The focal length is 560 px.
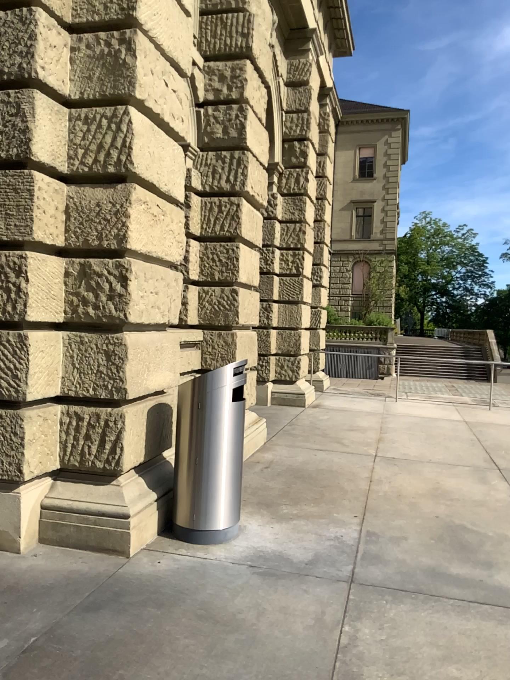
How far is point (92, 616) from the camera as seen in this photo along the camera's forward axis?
285 centimetres

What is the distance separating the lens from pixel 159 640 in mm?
2650

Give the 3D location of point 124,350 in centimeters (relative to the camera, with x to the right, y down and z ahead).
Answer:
(-90, 13, 390)

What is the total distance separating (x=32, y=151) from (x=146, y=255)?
99cm

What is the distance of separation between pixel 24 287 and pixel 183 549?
1.99 m

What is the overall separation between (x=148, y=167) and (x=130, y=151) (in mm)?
167

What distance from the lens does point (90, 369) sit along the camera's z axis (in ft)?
12.8

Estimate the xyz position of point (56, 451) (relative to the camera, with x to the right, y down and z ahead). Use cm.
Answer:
(-136, 81, 383)

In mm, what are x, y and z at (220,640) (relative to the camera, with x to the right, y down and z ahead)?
(-161, 1474, 2682)

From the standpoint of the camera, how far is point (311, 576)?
3303 mm

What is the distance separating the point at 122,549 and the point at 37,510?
2.06 feet

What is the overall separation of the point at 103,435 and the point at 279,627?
68.2 inches

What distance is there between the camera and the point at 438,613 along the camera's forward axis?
2990 mm

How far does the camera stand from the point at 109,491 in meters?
3.79

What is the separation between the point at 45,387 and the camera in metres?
3.77

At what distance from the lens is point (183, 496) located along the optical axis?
12.9 feet

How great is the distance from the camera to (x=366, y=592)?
3.15 m
